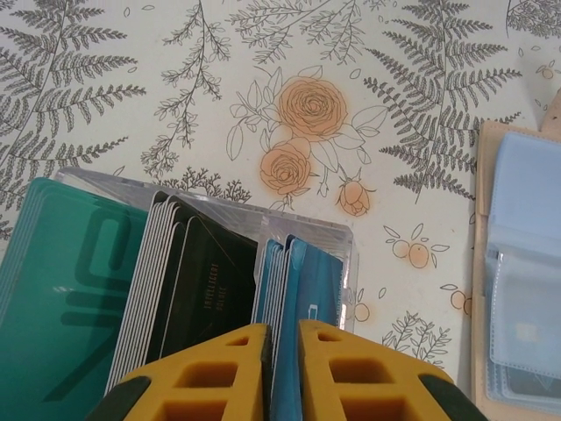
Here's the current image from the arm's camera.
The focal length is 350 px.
Operator: What forward distance along the gripper's axis separates the fingertips from the blue credit card seen at (308, 297)?
Robot: For the fingertips to be even with the blue credit card seen at (308, 297), the arm must advance 3.4 cm.
Operator: What side-to-side motion aligns the claw with the blue credit card seen at (308, 297)?
Robot: Centering the tool tip on the blue credit card seen at (308, 297) calls for a sideways translation of 0.9 cm right.
